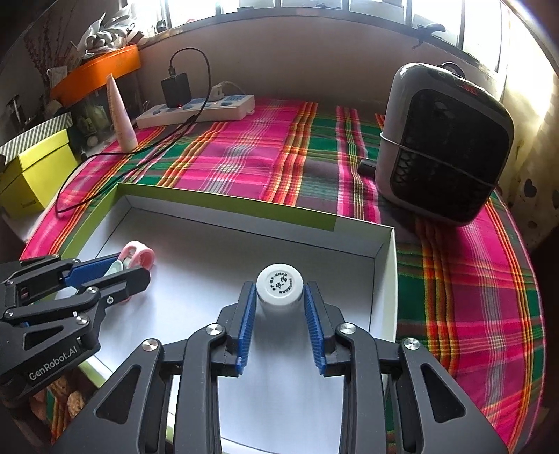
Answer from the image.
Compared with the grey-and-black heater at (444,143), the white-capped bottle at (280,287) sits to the left in the photo.
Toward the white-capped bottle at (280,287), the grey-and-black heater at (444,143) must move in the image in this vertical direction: down.
